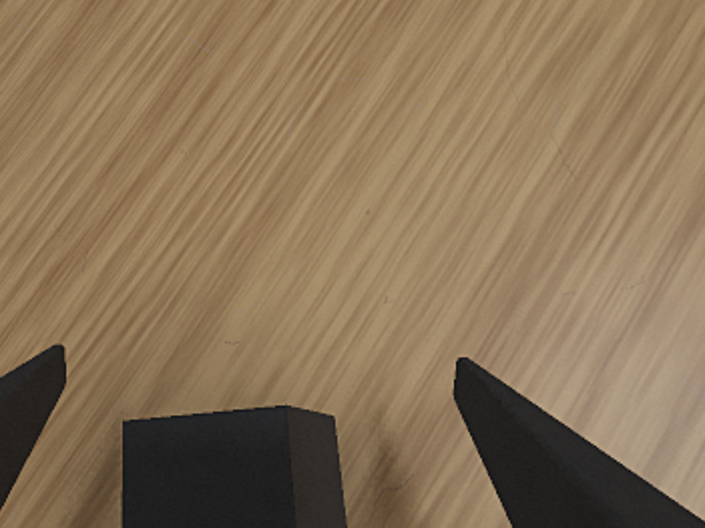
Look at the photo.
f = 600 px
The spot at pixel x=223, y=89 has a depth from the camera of 298 millimetres.
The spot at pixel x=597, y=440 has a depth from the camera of 233 millimetres.
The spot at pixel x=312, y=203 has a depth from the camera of 273 millimetres.
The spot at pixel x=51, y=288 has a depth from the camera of 283 millimetres.
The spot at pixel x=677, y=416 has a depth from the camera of 232 millimetres.
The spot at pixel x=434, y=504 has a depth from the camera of 235 millimetres.
